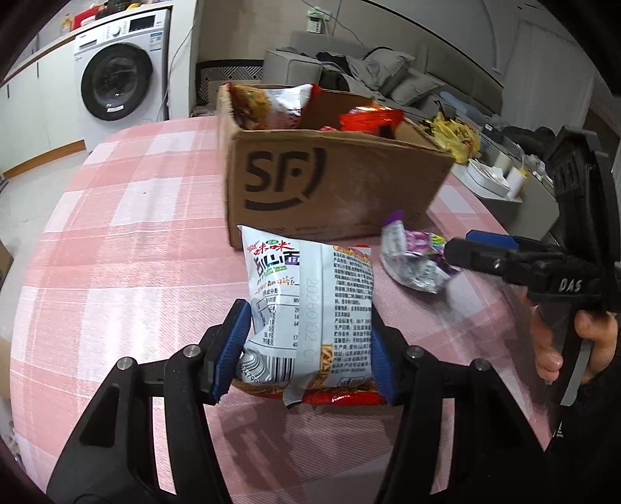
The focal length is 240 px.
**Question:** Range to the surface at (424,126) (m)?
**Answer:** 1.403 metres

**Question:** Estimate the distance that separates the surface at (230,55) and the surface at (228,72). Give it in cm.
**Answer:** 21.5 centimetres

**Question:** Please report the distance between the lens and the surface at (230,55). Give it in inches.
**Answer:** 75.1 inches

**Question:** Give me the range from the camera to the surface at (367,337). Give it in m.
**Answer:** 0.101 metres

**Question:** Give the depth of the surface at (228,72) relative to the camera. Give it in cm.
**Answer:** 201.8 centimetres

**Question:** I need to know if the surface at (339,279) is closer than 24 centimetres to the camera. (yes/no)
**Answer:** Yes

